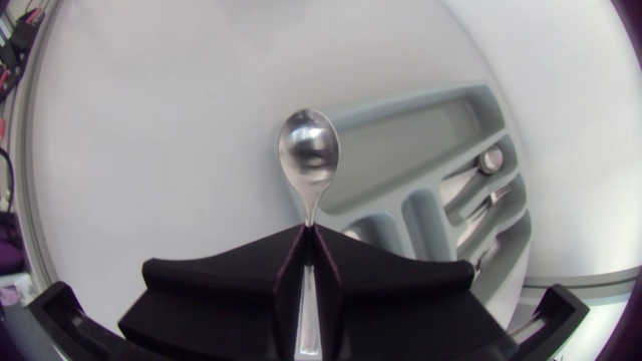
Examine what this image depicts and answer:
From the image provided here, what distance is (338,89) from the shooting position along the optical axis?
239 mm

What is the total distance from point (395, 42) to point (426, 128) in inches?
5.74

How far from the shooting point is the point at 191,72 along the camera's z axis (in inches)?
7.56

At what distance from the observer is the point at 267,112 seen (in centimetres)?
20.8

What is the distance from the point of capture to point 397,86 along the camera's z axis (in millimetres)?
270

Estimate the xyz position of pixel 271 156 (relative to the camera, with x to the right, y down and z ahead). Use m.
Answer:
(-0.036, -0.011, 0.200)

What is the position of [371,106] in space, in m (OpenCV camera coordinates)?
(0.054, -0.056, 0.195)

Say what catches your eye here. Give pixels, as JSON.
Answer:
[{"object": "spoon", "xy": [309, 158]}]

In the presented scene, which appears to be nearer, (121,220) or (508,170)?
(121,220)

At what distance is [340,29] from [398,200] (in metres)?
0.232

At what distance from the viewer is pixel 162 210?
161 mm

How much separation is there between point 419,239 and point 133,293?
286mm

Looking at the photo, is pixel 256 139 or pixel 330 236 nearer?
pixel 330 236

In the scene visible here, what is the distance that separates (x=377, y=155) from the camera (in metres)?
0.233

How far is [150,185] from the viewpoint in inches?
6.36

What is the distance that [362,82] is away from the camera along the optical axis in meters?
0.252

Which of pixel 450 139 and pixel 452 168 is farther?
pixel 450 139

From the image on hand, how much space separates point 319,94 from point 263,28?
11.0 centimetres
